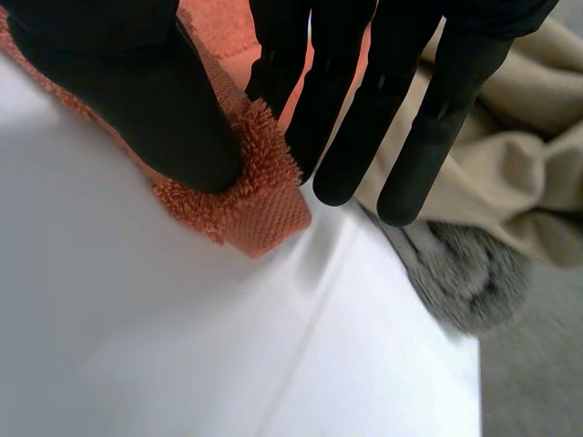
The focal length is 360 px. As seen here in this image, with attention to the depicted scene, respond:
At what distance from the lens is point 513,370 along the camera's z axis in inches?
31.42

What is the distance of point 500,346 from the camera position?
2.555 ft

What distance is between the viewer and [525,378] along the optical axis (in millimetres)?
794

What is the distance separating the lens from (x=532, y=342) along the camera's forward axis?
742mm

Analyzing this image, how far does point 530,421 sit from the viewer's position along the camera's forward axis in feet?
2.801

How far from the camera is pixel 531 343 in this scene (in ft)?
2.436

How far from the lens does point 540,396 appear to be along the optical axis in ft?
2.638

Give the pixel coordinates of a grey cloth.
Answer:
(474,274)

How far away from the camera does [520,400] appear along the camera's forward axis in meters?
0.833
